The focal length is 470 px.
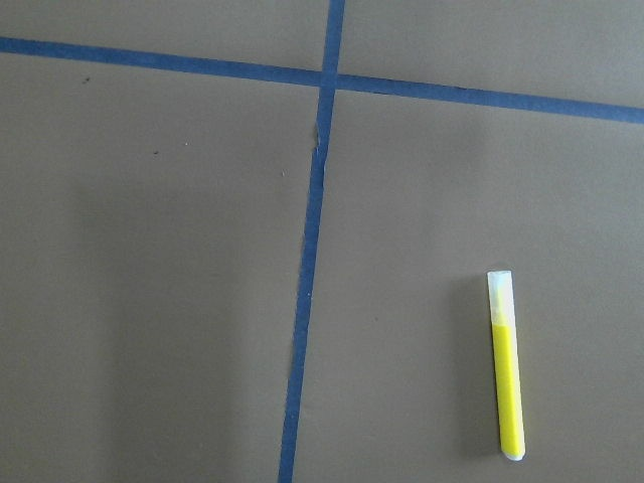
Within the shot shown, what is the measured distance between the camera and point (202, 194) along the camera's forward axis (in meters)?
0.316

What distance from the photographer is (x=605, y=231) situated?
0.323 m

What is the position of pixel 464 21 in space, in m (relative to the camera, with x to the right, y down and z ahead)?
(0.094, -0.146, 0.311)

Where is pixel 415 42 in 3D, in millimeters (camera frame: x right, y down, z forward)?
(62, -132, 312)

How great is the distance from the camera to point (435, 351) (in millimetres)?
327

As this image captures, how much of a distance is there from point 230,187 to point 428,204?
0.444 ft

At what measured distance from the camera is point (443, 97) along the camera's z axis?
315 millimetres

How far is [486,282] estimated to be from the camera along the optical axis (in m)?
0.324

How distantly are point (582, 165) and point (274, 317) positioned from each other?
0.237 m

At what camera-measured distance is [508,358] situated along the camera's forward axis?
31.5cm

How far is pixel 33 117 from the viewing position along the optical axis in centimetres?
31.1

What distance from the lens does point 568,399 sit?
330 mm

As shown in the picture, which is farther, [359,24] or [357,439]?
[357,439]

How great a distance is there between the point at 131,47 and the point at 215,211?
0.122 meters

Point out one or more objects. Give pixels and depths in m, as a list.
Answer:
- yellow pen (505, 365): 0.316 m

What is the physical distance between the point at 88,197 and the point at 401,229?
0.705ft
